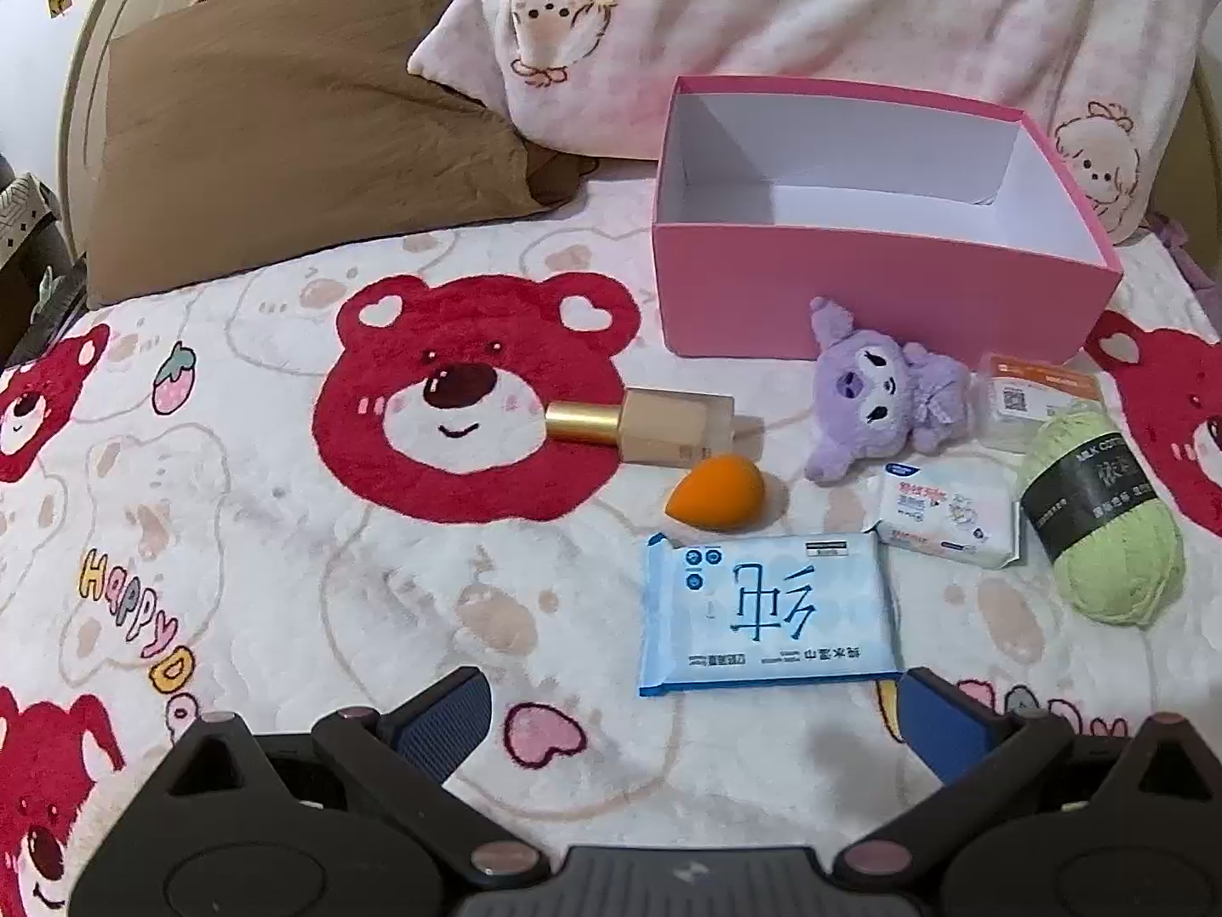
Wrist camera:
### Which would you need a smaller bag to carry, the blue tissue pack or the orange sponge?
The orange sponge.

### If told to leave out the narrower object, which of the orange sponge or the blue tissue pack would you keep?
The blue tissue pack.

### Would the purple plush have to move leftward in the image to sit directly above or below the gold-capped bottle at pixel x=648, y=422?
Yes.

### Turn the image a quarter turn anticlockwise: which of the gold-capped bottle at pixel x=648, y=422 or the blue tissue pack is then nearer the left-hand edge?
The gold-capped bottle.

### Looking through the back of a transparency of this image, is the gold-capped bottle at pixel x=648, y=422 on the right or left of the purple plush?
Right.

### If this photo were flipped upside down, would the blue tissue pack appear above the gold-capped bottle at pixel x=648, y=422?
Yes.

